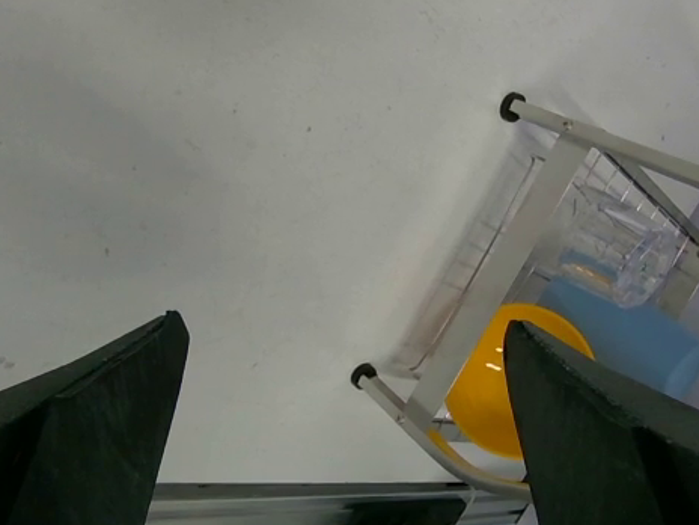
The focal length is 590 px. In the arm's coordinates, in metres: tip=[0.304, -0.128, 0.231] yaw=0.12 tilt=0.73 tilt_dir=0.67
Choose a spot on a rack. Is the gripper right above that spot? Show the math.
Rack: at (565, 156)
Where the gripper would land: (99, 119)
Offset right in the picture ~ 0.310 m
Offset up in the picture ~ -0.065 m
Picture right, in the arm's axes = (cos(yaw), sin(yaw)) = (cos(0.12), sin(0.12)) = (0.993, 0.120)
Picture up, in the arm's axes = (-sin(yaw), cos(yaw)) = (-0.120, 0.993)
Move = offset right * picture right + offset up * picture up = 0.310 * (0.993, 0.120) + (-0.065) * (-0.120, 0.993) = (0.316, -0.027) m
Target = tip + move = (0.304, -0.128) + (0.316, -0.027) = (0.620, -0.155) m
Distance to move = sqrt(0.316**2 + (-0.027)**2) = 0.317 m
Lined up (within 0.02 m)? 0.317 >= 0.02, so no
